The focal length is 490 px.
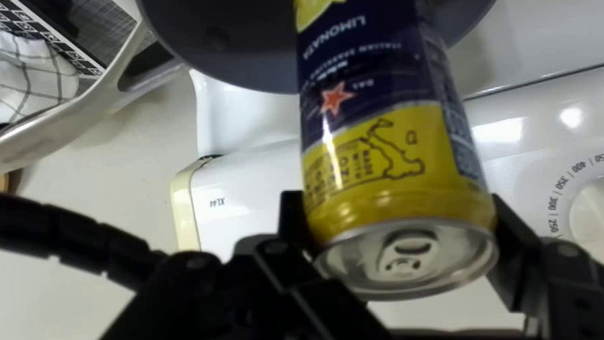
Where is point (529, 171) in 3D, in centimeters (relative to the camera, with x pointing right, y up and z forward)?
(13.5, -0.1, 29.4)

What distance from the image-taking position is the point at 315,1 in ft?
0.612

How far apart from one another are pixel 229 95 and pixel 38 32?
0.332 m

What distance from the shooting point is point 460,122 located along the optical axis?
15.1 centimetres

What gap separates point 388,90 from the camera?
149 millimetres

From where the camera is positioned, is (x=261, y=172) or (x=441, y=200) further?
(x=261, y=172)

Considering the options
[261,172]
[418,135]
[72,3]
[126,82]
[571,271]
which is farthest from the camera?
[72,3]

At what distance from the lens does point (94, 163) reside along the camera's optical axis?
802mm

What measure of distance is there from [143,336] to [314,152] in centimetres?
8.1

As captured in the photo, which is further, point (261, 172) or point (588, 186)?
point (261, 172)

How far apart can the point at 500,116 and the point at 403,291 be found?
0.620 ft

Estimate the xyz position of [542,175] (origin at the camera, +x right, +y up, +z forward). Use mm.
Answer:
(142, -3, 291)

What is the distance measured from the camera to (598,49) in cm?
34.2

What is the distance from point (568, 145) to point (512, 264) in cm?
18.2

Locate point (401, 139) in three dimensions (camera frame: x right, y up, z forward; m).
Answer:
(0.028, 0.009, 0.139)

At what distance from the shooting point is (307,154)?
0.522 feet

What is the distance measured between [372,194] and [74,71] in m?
0.653

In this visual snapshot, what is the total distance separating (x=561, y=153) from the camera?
0.289 metres

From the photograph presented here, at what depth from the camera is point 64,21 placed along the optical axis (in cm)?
63.8

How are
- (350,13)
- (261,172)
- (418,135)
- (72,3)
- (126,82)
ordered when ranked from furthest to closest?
(72,3), (261,172), (126,82), (350,13), (418,135)

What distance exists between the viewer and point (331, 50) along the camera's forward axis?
0.547 ft

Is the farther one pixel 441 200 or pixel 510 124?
pixel 510 124

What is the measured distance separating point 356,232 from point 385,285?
0.032 m
